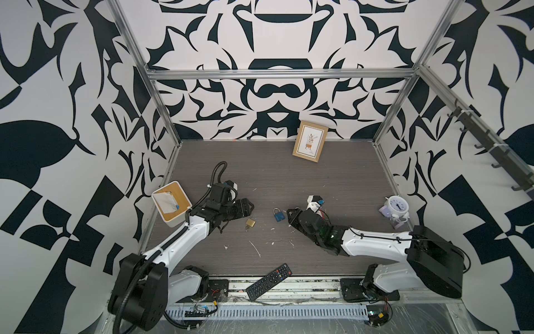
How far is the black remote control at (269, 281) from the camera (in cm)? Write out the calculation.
Edge pixels: (248, 295), (290, 267)
Actual size ~ 17.6 cm
Apparent size = sqrt((290 - 248)**2 + (295 - 267)**2) = 50 px
Focal length ~ 210 px
Depth = focal length * actual size / apparent size = 210 * 17.6 / 50 = 73.9 cm
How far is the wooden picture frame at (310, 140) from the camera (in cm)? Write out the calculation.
Edge pixels: (304, 157), (315, 124)
Actual size ~ 18.7 cm
Apparent size = sqrt((315 - 304)**2 + (157 - 124)**2) = 35 px
Depth = focal length * actual size / apparent size = 210 * 18.7 / 35 = 112.2 cm
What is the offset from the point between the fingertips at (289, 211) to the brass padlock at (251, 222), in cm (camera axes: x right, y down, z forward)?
-16.3, 6.1, 6.0
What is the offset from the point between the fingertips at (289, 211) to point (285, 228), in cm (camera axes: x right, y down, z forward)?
-1.4, 8.1, 4.6
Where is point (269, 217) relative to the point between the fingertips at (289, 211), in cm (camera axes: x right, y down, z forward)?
-8.1, 4.0, 7.1
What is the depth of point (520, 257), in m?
0.569
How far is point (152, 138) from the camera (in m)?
1.053
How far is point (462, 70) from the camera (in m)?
0.738
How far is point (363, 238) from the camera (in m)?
0.560
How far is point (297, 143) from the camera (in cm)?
113.0
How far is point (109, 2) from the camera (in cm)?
73.2
